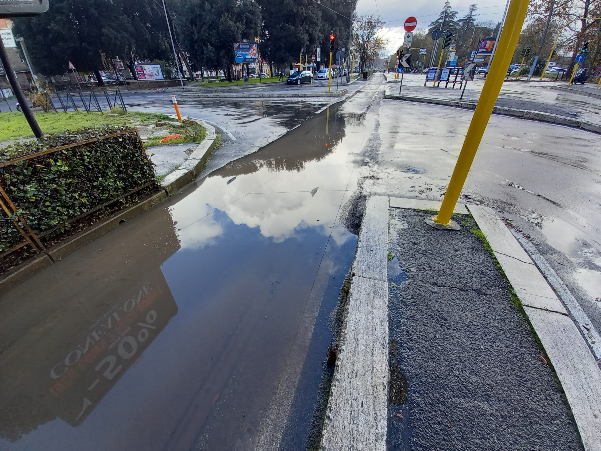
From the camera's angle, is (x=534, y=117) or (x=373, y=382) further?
(x=534, y=117)

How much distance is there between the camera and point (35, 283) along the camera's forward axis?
2.98 meters

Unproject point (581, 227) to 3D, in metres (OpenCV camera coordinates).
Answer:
(4.19, 0.02, 3.83)

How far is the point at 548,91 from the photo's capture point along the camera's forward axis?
68.4 ft

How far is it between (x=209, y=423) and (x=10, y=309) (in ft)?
8.45

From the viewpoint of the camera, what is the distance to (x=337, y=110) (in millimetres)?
13938

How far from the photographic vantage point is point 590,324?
2238mm

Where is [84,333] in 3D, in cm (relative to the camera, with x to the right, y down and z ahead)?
(-204, 102, 242)

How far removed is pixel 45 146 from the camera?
3.35m

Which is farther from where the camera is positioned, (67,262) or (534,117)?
(534,117)

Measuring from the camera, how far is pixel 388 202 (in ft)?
13.5

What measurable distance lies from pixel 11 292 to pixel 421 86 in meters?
31.6

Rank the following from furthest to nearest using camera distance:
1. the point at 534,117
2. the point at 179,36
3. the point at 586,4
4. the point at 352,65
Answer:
the point at 352,65 > the point at 179,36 > the point at 586,4 > the point at 534,117

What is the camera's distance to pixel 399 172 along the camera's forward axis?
570cm

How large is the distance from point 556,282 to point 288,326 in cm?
278

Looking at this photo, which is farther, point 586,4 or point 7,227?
point 586,4

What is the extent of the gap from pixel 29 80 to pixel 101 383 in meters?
55.4

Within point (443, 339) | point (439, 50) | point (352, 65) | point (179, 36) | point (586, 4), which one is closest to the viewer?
point (443, 339)

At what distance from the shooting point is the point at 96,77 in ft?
118

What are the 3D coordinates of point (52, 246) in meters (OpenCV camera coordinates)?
(-3.22, 0.27, 3.33)

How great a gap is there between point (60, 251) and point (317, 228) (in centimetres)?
344

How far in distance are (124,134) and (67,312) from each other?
2.89 m

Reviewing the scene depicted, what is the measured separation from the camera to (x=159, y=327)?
248 centimetres
